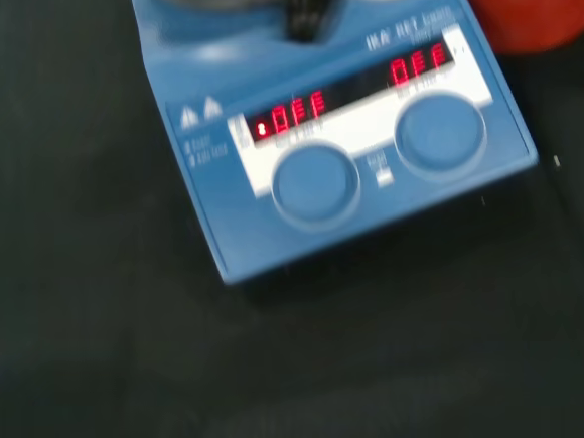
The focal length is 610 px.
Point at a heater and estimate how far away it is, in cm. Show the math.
Pixel: (341, 156)
Endpoints: (165, 126), (470, 10)
Apparent span = √((470 - 165)² + (126 - 10)²) = 326 px
True span ≈ 15.6 cm
Depth = focal length × true span / apparent span = 610 × 15.6 / 326 = 29.2 cm
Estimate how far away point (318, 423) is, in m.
0.279
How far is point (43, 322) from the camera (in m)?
0.327
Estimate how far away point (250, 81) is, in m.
0.302
